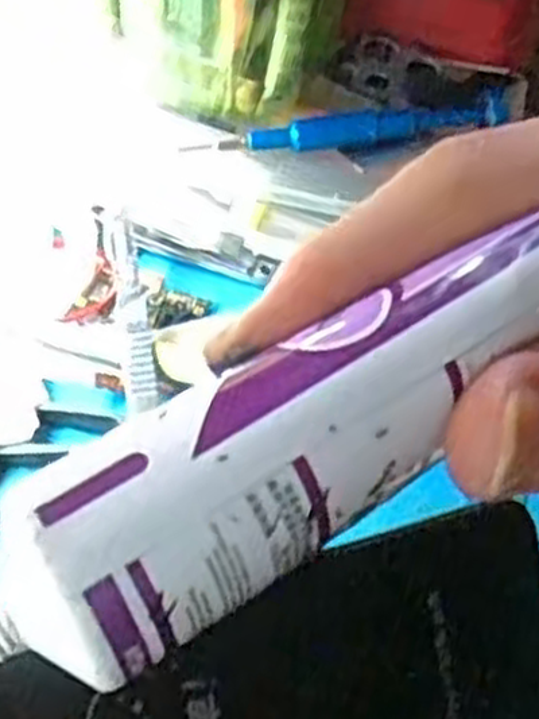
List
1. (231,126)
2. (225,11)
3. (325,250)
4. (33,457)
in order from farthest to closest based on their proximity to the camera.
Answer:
1. (231,126)
2. (225,11)
3. (33,457)
4. (325,250)

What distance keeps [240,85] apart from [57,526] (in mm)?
258

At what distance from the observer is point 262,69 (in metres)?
0.36

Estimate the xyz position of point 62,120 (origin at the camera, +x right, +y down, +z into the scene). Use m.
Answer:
(-0.078, -0.090, 0.369)

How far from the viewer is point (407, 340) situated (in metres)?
0.14

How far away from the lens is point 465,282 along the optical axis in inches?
5.63

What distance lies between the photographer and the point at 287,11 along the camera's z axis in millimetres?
337

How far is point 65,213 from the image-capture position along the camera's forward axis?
14.02 inches

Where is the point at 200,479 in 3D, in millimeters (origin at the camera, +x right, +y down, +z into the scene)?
(-9, 15, 127)

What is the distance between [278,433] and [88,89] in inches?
10.56

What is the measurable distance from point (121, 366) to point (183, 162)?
90 mm

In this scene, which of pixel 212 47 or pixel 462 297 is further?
pixel 212 47

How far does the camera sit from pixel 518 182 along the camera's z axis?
0.499 feet

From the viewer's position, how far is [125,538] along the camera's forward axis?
0.407ft

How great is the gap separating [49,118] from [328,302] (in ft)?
0.83

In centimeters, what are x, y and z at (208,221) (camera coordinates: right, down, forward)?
(-2.2, -4.9, 35.6)

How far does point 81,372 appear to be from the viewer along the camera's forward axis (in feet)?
1.01

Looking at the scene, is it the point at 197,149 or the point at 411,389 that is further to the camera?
the point at 197,149

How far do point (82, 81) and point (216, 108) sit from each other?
0.05m

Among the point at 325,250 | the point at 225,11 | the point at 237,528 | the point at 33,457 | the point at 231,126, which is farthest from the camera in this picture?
the point at 231,126

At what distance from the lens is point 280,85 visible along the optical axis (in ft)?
1.17

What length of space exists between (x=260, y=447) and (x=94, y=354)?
7.37 inches

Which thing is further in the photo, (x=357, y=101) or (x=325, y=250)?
(x=357, y=101)
